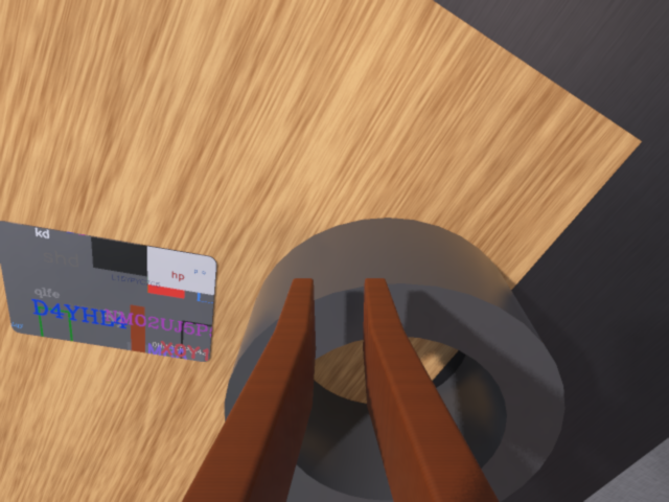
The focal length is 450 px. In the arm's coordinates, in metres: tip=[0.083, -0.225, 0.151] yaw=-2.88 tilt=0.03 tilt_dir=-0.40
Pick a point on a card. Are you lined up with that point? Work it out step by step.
Card: pixel (108, 292)
Going straight down, the gripper lands at: (342, 219)
Error right in the picture ≈ -0.097 m
Error up in the picture ≈ -0.033 m
Picture right, in the arm's axes = (cos(yaw), sin(yaw)) = (cos(-2.88), sin(-2.88)) = (-0.966, -0.259)
Picture up, in the arm's axes = (-sin(yaw), cos(yaw)) = (0.259, -0.966)
Move = error right * picture right + error up * picture up = -0.097 * (-0.966, -0.259) + (-0.033) * (0.259, -0.966) = (0.085, 0.057) m
Target = tip + move = (0.083, -0.225) + (0.085, 0.057) = (0.168, -0.168) m
Distance to move = sqrt(0.085^2 + 0.057^2) = 0.102 m
Lined up (within 0.02 m)? 0.102 >= 0.02, so no
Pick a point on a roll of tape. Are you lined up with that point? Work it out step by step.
Roll of tape: pixel (430, 306)
Going straight down, the gripper lands at: (342, 219)
Error right in the picture ≈ 0.026 m
Error up in the picture ≈ -0.007 m
Picture right, in the arm's axes = (cos(yaw), sin(yaw)) = (cos(-2.88), sin(-2.88)) = (-0.966, -0.259)
Picture up, in the arm's axes = (-sin(yaw), cos(yaw)) = (0.259, -0.966)
Move = error right * picture right + error up * picture up = 0.026 * (-0.966, -0.259) + (-0.007) * (0.259, -0.966) = (-0.027, 0.000) m
Target = tip + move = (0.083, -0.225) + (-0.027, 0.000) = (0.056, -0.225) m
Distance to move = sqrt((-0.027)^2 + 0.000^2) = 0.027 m
Lined up (within 0.02 m)? 0.027 >= 0.02, so no
